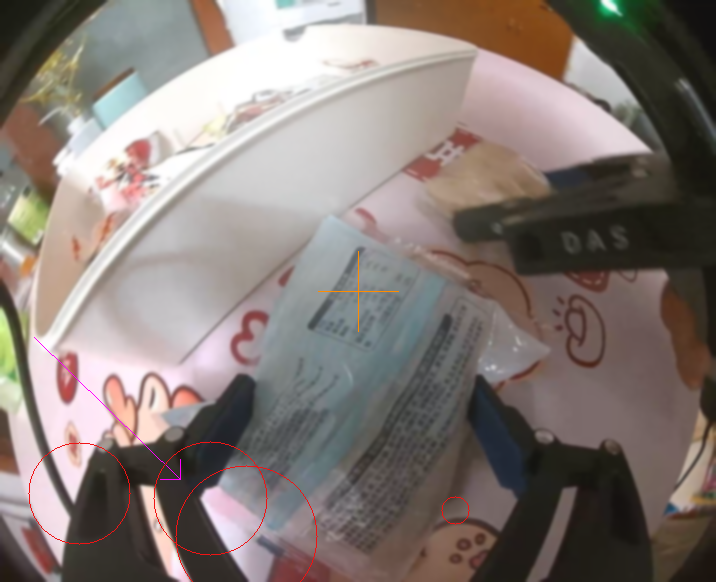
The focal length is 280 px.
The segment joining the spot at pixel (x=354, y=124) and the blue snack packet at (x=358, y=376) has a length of eleven centimetres.
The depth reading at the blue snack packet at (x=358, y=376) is nine centimetres.
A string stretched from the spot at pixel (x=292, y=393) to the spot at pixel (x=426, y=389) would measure five centimetres.
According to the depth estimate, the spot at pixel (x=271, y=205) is eleven centimetres from the camera.
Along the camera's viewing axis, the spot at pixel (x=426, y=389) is nine centimetres out.
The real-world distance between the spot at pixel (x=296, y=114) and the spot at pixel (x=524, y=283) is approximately fourteen centimetres.
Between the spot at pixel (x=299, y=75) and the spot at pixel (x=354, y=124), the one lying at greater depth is the spot at pixel (x=299, y=75).
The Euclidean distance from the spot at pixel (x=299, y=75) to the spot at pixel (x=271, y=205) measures twenty-nine centimetres.
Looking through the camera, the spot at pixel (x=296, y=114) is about eight centimetres away.
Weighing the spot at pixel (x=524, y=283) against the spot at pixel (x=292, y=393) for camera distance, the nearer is the spot at pixel (x=292, y=393).
